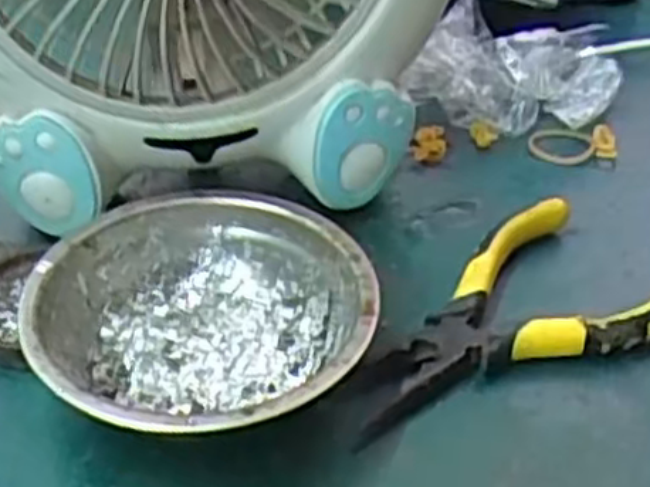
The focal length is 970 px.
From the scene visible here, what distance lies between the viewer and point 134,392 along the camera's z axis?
1.165ft

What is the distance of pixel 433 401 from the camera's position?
36.3 centimetres

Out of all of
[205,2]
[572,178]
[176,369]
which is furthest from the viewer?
[572,178]

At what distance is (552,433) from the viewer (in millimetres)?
357

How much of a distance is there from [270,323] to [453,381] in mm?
74

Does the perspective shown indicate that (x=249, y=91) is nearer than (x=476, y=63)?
Yes

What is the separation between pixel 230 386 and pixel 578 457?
0.125 m

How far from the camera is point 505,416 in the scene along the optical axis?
0.361 m

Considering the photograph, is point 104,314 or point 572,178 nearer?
point 104,314

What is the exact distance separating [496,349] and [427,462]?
5.2 centimetres

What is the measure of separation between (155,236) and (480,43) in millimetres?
210

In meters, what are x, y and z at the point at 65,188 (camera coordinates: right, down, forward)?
(-0.112, -0.024, 0.415)

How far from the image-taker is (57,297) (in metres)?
0.361

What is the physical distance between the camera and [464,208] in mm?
451

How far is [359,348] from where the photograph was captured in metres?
0.333

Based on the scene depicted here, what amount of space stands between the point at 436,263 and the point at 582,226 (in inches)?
2.58

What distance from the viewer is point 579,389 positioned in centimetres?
37.0

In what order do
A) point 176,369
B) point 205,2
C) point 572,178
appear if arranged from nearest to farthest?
point 176,369, point 205,2, point 572,178

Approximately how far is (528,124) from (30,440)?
27.5 cm

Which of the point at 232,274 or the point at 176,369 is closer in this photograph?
the point at 176,369

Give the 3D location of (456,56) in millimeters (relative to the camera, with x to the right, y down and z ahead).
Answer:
(64, -91, 479)

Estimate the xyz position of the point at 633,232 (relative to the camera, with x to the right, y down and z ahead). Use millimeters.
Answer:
(135, -5, 437)

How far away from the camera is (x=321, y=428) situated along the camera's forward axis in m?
0.355
